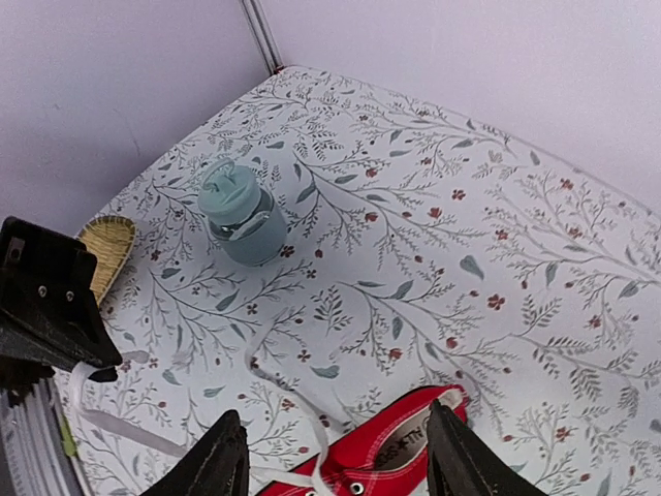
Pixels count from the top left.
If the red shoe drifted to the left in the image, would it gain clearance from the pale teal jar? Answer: no
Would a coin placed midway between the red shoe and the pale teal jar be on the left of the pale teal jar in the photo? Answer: no
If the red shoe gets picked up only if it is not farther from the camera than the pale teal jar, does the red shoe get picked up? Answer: yes
